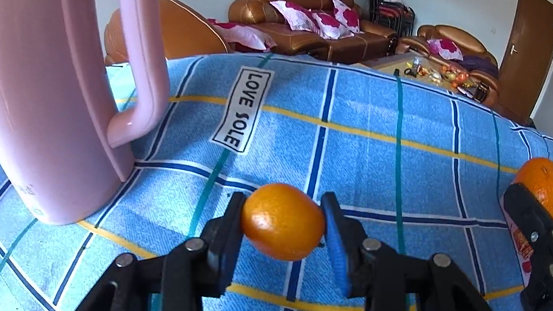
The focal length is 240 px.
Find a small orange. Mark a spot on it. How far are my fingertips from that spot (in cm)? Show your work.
Where the fingertips would meet: pixel (282, 200), depth ≈ 13.1 cm
Small orange: pixel (284, 225), depth ≈ 9.1 cm
Forward = object depth − fingertip depth = 9.1 − 13.1 = -4.0 cm
Right of the fingertips ≈ 0.1 cm
Down from the fingertips ≈ 0.0 cm
Distance = √(forward² + right² + down²) = √((-4.0)² + 0.1² + 0.0²) = 4.0 cm
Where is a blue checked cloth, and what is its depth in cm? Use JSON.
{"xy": [411, 148], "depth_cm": 21.5}
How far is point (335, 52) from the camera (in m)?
1.990
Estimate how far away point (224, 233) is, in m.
0.082
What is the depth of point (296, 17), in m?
1.898
